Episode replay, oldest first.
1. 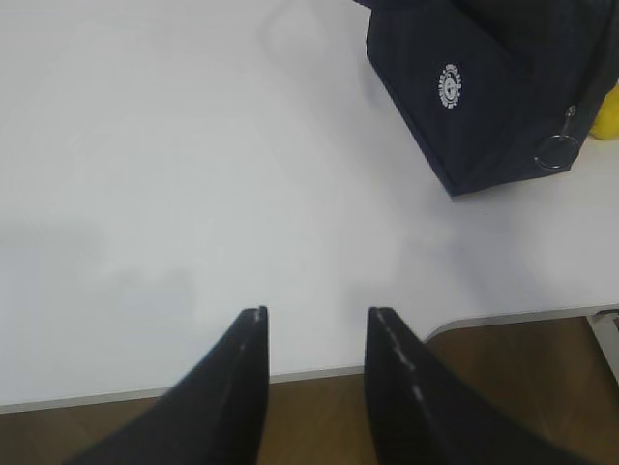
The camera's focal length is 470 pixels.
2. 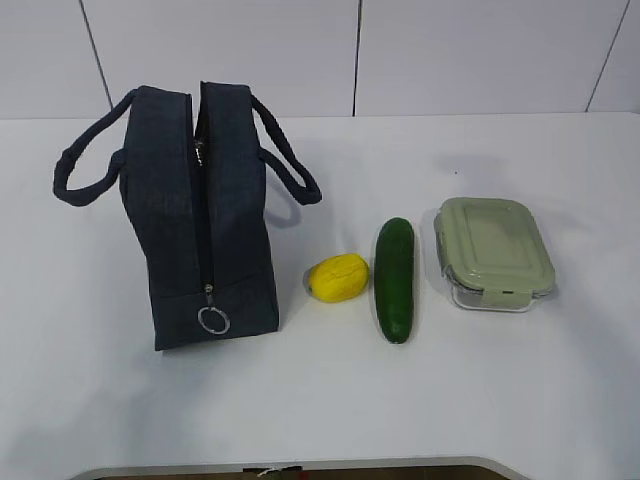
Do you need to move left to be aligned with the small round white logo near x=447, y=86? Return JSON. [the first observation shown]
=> {"answer": false}
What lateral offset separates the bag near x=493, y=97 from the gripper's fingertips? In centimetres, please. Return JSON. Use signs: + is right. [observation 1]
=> {"right_cm": 11.9}
